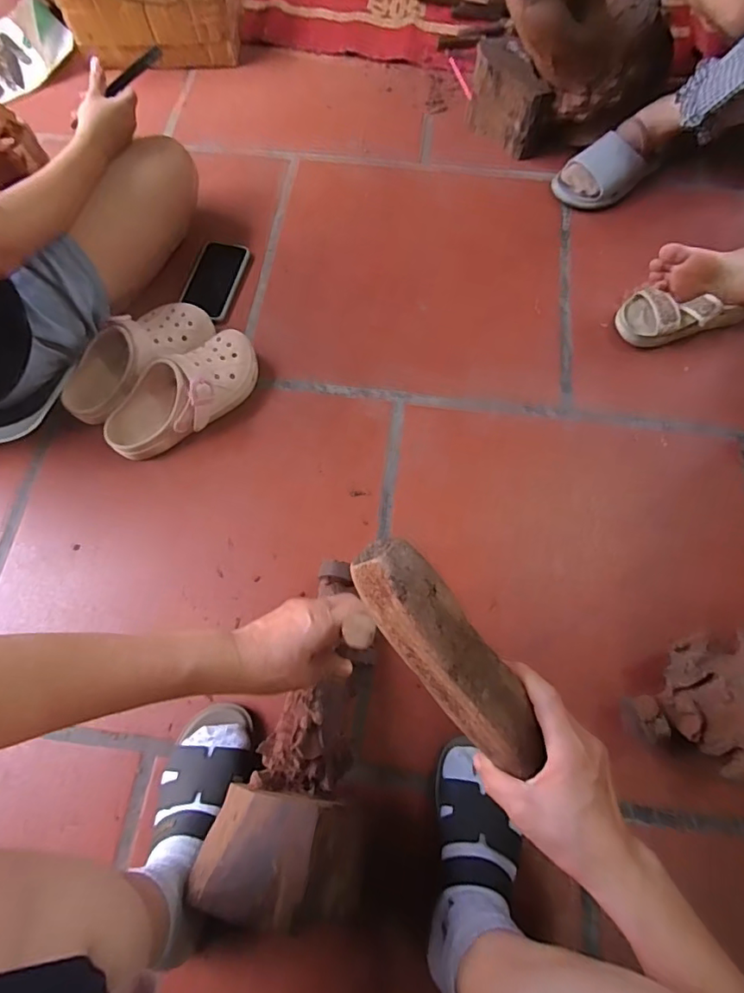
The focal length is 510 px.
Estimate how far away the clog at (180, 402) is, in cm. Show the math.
Opposite edges: (105, 440), (255, 350)
Real size across the line of sight ≈ 25.5 cm
Size in the image = √((255 - 105)² + (440 - 350)²) = 175 px
Depth = focal length · real size / size in the image = 510 · 25.5 / 175 = 74.3 cm
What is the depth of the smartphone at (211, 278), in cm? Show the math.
Opposite edges: (245, 247), (213, 322)
Real size across the line of sight ≈ 13.9 cm
Size in the image = √((245 - 213)² + (322 - 247)²) = 82 px
Depth = focal length · real size / size in the image = 510 · 13.9 / 82 = 86.5 cm
